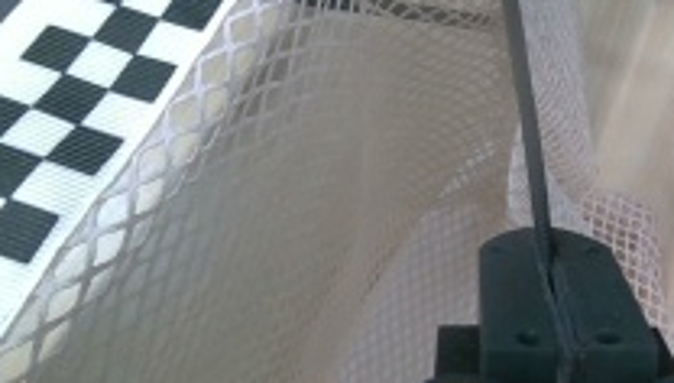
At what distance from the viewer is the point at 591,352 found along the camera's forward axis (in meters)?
0.08

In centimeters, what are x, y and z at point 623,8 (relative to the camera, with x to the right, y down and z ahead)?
(17.3, -11.2, 41.0)

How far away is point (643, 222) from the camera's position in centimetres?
30.9

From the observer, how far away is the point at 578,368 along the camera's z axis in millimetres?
78

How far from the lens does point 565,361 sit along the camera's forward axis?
0.08 m

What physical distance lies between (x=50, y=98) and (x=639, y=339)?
107mm

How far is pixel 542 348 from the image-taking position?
0.08 m

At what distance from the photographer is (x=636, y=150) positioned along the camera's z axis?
0.35 m

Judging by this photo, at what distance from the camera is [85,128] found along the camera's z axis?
0.439 ft

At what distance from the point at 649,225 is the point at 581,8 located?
168 mm

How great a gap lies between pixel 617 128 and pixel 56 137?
0.993ft

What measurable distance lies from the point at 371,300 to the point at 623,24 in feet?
0.78

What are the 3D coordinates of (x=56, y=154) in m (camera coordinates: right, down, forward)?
(-0.046, -0.006, 0.131)

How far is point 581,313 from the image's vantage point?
8.7cm
